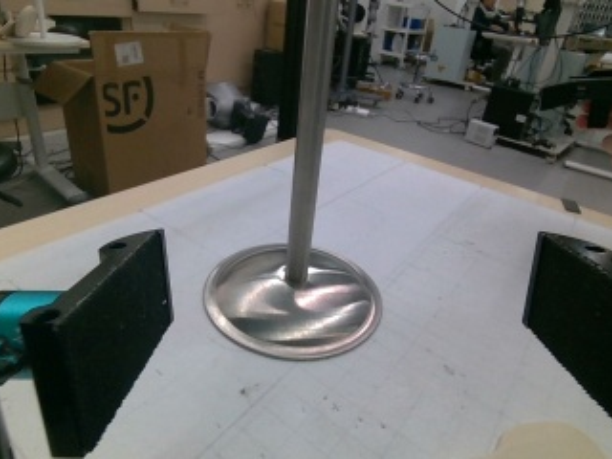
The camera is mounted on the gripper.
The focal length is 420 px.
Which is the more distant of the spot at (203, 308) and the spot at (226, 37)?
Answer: The spot at (226, 37)
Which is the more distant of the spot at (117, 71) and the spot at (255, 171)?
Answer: The spot at (117, 71)
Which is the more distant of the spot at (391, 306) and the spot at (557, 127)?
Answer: The spot at (557, 127)
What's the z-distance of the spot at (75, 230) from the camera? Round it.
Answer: Around 40 centimeters
